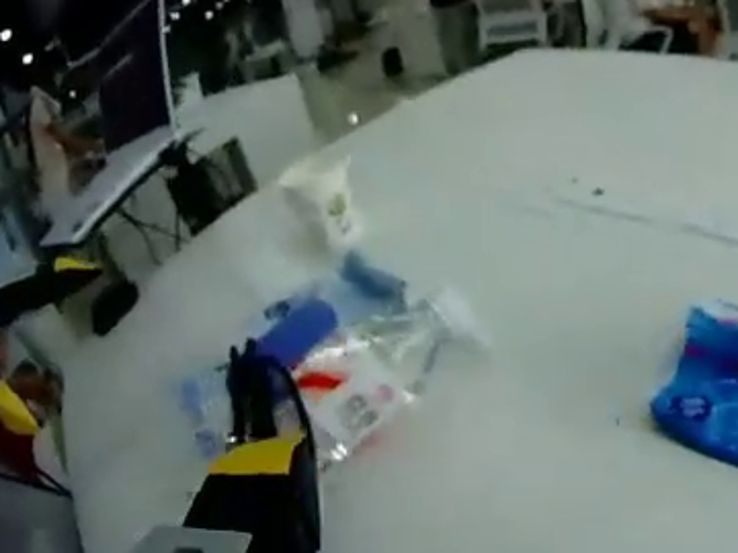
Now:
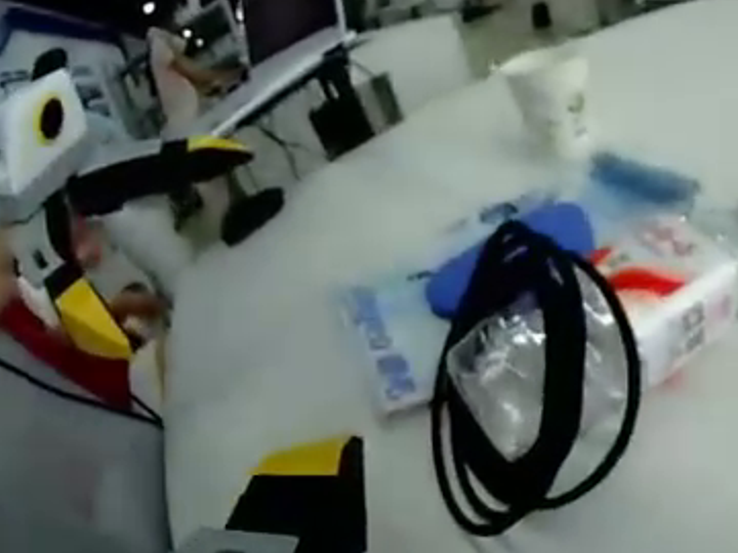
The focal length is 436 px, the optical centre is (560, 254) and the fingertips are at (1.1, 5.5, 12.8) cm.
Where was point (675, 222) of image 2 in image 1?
[350, 330]
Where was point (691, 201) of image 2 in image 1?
[401, 296]
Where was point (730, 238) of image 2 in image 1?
[387, 340]
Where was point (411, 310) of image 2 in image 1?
[217, 395]
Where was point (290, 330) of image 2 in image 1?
[144, 415]
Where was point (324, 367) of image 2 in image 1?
[168, 443]
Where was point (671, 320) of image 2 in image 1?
[337, 408]
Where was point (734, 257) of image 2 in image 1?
[388, 355]
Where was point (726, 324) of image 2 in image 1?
[395, 405]
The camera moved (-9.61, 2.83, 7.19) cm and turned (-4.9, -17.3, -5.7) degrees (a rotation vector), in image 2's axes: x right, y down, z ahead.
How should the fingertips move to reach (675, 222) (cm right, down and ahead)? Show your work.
Same point in image 1: (350, 330)
Lens distortion: too large to triangulate
Depth by eye ~ 17.5 cm
Right of the camera = (x - centre x) * depth / focal length = (675 - 560) * 17.5 / 436 = 4.6 cm
Down from the camera = (y - centre y) * depth / focal length = (222 - 254) * 17.5 / 436 = -1.3 cm
From the fingertips = (right, down, depth) - fingertips = (4.6, -1.3, 17.5) - (1.1, 5.5, 12.8) = (3.5, -6.8, 4.7) cm
Would the fingertips close on that exact spot? no
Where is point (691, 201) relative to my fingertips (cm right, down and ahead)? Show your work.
Same point in image 1: (401, 296)
Lens distortion: too large to triangulate
Depth by eye ~ 23.5 cm
Right of the camera ~ 7.3 cm
Down from the camera ~ -2.9 cm
From the fingertips = (right, down, depth) - fingertips = (7.3, -2.9, 23.5) - (1.1, 5.5, 12.8) = (6.2, -8.4, 10.7) cm
Would the fingertips close on that exact spot? no
